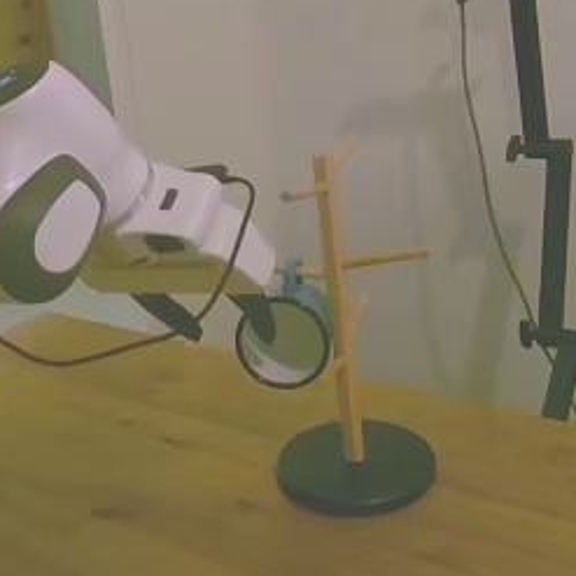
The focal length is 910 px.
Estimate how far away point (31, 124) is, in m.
0.647
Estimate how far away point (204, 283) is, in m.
0.778
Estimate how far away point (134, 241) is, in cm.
72.2
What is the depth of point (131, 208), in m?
0.715
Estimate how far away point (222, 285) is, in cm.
77.0
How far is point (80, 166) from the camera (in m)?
0.659
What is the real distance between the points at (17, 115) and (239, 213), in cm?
19.9
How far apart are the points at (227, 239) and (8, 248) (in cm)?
18.5
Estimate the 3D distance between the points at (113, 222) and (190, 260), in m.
0.082
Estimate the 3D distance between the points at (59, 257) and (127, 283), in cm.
19.6
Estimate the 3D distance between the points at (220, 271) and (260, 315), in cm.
9.0
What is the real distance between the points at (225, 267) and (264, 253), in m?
0.035
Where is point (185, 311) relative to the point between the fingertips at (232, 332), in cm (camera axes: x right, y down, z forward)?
-4.5, -1.9, 0.8
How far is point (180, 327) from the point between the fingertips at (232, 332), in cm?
5.0
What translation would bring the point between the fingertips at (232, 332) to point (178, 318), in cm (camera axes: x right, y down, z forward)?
-5.2, -1.4, -0.1
